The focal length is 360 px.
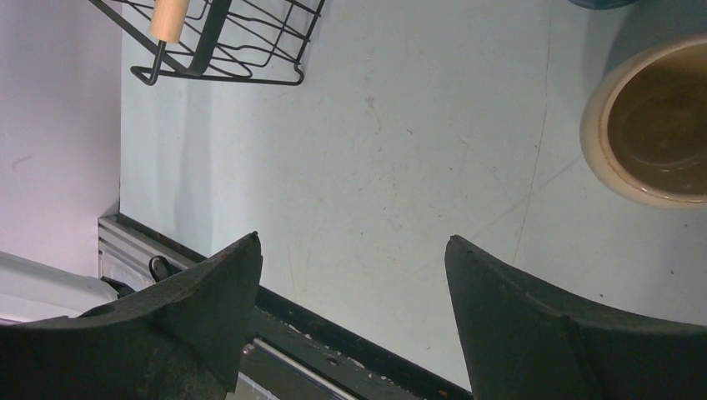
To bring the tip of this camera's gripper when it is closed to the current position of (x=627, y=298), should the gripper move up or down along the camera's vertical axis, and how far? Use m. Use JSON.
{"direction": "down", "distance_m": 0.062}

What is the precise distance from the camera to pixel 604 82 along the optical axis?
0.222 metres

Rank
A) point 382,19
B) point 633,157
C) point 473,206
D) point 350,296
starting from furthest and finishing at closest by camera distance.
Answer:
point 350,296 > point 382,19 > point 473,206 > point 633,157

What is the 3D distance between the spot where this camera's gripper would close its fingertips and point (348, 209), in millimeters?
262

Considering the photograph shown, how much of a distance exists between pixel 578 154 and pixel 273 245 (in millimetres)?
362

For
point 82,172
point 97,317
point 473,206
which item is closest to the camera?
point 97,317

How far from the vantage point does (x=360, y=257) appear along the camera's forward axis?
412mm

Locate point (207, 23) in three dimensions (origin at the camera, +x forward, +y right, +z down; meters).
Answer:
(0.274, -0.115, -0.135)

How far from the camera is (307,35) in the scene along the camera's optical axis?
0.388 metres

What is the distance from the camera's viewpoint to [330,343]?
1.479 feet

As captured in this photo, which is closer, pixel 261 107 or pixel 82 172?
pixel 261 107

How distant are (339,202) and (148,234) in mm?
421

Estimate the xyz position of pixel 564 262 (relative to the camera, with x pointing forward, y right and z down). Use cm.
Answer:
(30.6, 17.8, 5.4)

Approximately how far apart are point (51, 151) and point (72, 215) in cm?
13.0

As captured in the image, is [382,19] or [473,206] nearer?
[473,206]

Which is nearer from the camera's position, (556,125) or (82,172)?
(556,125)

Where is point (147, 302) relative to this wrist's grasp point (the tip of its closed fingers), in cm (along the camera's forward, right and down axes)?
(-7.0, -4.5, 0.6)

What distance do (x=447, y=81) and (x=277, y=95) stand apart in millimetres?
214

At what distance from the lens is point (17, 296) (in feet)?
1.173

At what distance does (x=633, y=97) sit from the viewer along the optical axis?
10.22 inches

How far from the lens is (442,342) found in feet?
1.227

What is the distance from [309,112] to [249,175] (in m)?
0.131

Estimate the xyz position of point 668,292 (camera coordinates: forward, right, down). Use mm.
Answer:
(272, 238, 70)

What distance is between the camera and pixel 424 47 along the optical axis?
1.130 feet

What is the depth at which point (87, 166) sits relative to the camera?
67.9 centimetres

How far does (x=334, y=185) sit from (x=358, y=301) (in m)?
0.138

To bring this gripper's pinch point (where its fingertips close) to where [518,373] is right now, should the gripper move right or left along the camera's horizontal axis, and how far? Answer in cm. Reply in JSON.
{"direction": "right", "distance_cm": 3.9}
